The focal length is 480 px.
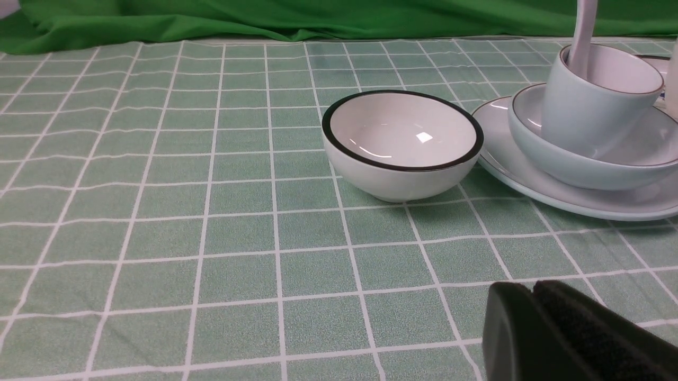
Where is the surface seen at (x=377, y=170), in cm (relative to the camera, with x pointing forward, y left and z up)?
(30.1, -2.3, 1.7)

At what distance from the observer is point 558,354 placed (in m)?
0.086

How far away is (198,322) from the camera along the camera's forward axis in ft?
0.865

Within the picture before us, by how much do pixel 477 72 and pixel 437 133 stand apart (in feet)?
0.716

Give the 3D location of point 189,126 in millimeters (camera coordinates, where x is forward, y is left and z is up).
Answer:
(424, 133, 62)

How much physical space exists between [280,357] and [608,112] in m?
0.270

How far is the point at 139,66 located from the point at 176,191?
22.9cm

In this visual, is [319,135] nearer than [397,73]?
Yes

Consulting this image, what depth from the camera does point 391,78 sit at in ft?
1.724

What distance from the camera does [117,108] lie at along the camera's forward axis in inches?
17.35

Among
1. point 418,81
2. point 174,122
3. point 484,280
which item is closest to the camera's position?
point 484,280

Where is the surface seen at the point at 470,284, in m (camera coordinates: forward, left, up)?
(0.297, -0.080, -0.055)

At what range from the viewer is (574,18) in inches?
25.37

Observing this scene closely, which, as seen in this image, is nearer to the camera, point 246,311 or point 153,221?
point 246,311

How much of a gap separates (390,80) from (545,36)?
0.273 meters

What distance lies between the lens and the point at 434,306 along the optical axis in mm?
282

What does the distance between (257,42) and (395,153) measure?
30.5 centimetres

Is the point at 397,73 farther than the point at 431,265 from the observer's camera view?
Yes

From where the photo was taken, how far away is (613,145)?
1.183ft

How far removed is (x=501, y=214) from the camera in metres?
0.352

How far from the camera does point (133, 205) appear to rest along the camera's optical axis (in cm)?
33.6

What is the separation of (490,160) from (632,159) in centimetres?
11.3

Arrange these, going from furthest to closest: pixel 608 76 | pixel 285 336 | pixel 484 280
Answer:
pixel 608 76 > pixel 484 280 > pixel 285 336
